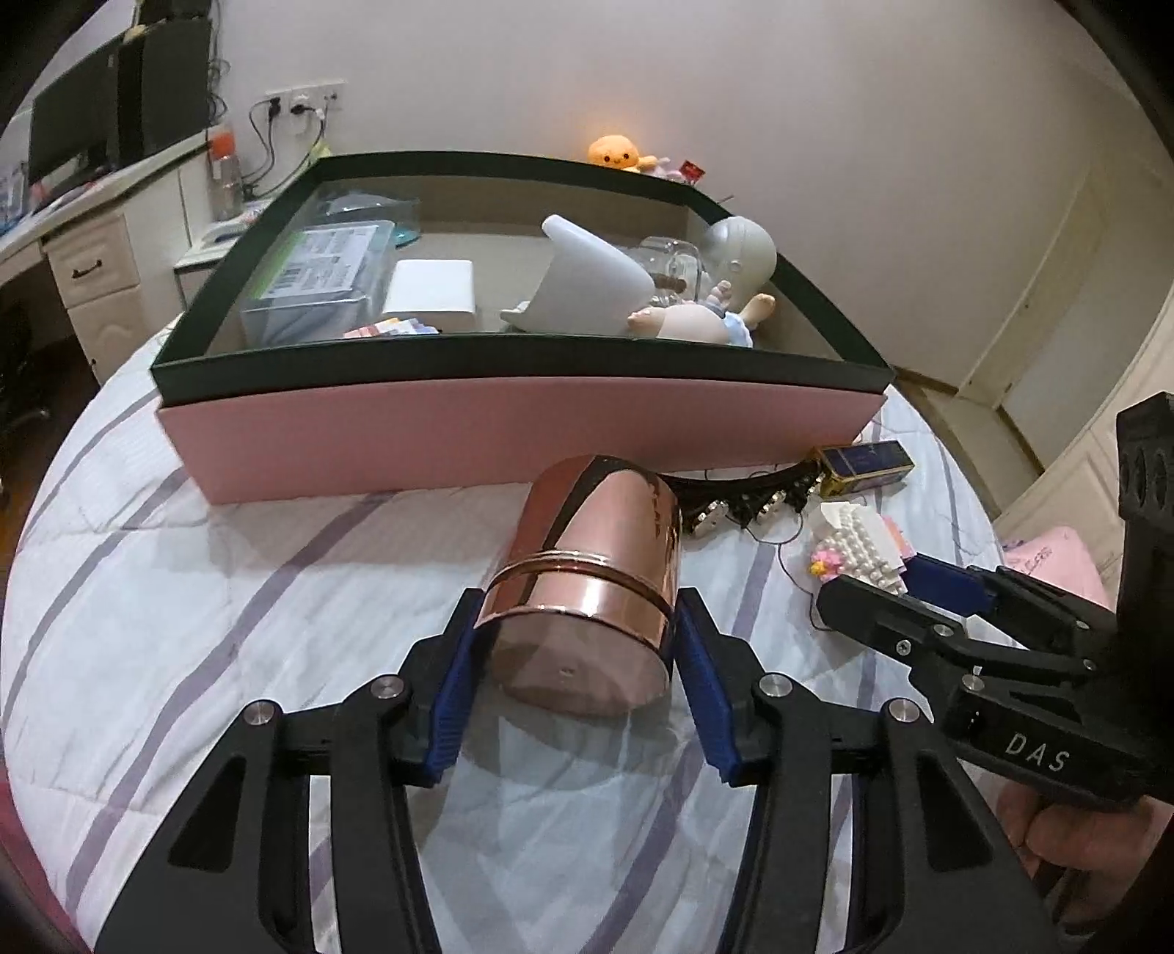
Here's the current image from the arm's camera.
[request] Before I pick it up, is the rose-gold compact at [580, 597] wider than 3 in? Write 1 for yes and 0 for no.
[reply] 0
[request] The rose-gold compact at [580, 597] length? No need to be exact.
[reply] 3 in
